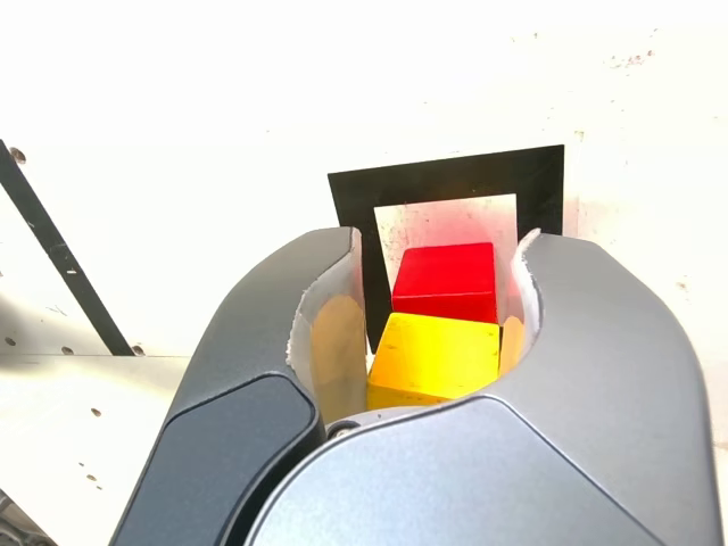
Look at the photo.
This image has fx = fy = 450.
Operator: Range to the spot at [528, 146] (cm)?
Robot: 17.3 cm
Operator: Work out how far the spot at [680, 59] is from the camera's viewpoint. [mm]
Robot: 147 mm
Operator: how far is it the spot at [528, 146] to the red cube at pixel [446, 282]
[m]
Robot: 0.062 m
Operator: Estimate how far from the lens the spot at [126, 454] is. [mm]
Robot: 380 mm
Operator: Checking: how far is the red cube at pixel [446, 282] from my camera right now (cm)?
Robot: 17.9 cm
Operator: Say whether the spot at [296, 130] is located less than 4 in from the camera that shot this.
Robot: nope
